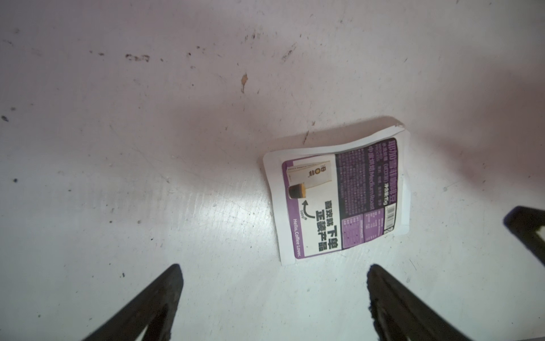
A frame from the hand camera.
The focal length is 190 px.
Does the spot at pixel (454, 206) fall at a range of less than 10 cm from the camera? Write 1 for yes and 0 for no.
0

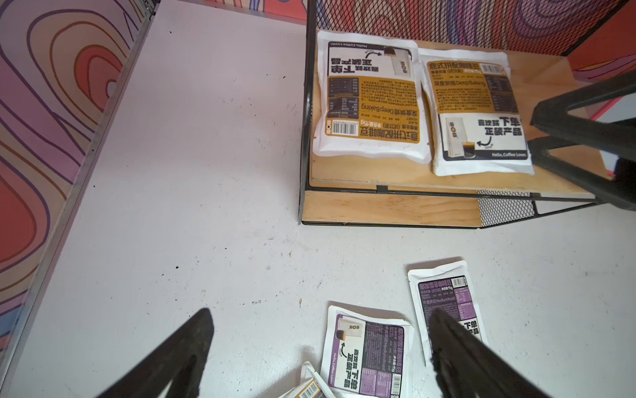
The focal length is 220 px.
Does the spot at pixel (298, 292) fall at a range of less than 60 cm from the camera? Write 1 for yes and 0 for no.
1

